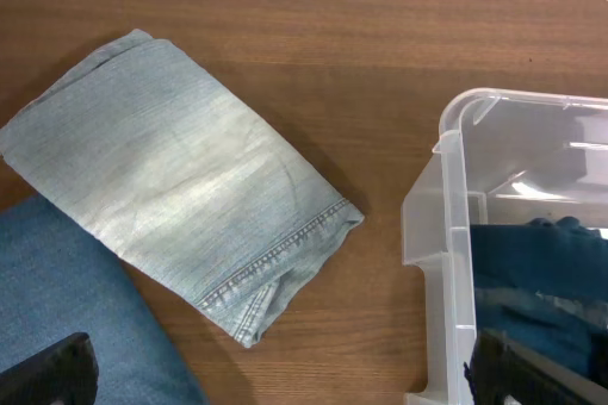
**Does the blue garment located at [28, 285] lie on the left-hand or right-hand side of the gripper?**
left

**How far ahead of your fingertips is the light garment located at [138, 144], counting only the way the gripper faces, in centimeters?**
22.4 centimeters

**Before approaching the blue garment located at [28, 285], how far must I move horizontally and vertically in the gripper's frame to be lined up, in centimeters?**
left by 18.2 centimeters / down by 9.0 centimeters

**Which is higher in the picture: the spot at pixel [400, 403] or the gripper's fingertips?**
the gripper's fingertips

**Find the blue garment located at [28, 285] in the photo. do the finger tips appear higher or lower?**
lower

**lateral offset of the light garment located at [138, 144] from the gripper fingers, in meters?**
left by 0.116 meters

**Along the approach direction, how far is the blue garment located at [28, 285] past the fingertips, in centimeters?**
14.9 centimeters

